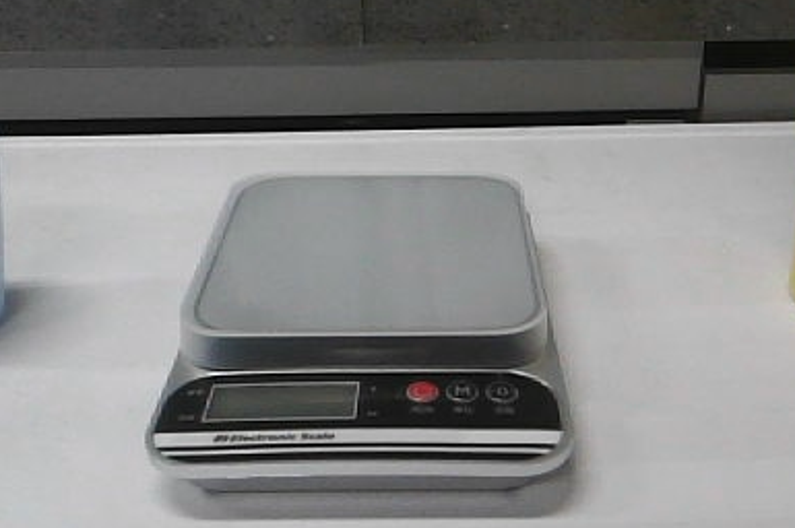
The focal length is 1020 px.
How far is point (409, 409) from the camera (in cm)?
35.7
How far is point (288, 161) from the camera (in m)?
0.620
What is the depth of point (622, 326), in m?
0.440
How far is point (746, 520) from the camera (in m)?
0.334
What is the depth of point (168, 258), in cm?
50.7
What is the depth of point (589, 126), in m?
0.659
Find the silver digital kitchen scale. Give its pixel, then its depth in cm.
(341, 333), 37.8 cm
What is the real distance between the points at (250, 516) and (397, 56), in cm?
38.1
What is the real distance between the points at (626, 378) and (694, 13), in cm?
30.1
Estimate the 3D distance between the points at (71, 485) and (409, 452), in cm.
12.1
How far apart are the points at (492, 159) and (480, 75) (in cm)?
7.6
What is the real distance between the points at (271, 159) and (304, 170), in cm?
2.3
